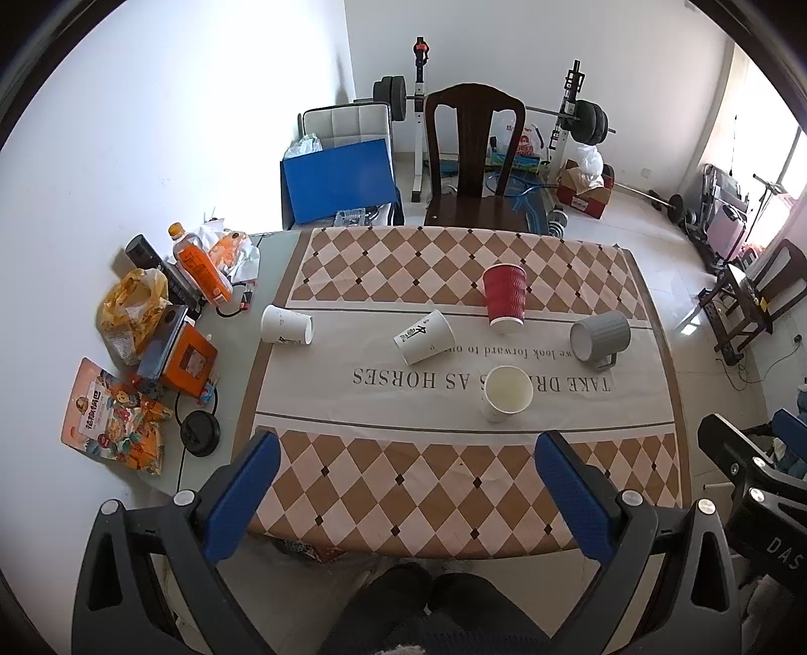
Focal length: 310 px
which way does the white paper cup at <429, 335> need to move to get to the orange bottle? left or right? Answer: left
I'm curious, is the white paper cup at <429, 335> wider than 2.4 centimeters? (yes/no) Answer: yes
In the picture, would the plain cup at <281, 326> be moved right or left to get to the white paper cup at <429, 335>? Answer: right
